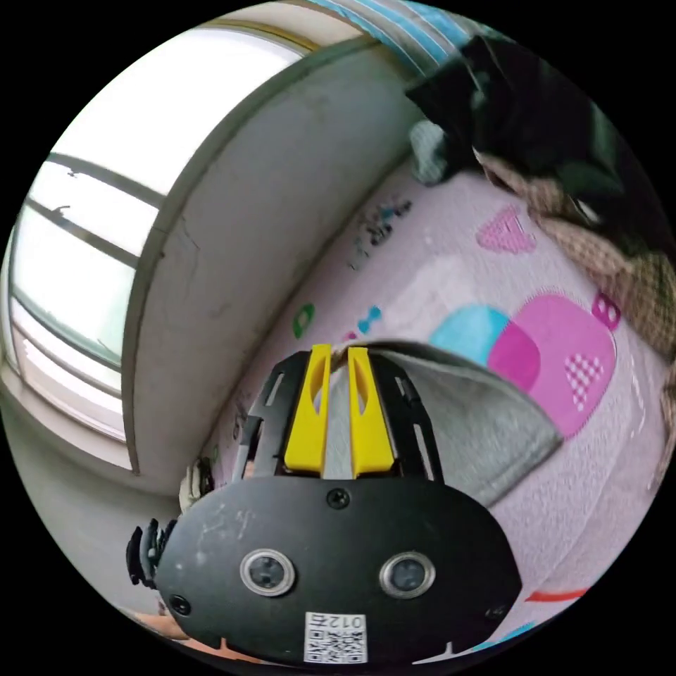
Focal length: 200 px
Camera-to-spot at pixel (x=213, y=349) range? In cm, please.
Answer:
54.6 centimeters
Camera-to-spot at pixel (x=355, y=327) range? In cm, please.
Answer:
30.2 centimeters
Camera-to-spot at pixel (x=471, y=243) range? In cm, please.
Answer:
20.5 centimeters
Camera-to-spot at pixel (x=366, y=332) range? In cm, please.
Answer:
28.3 centimeters
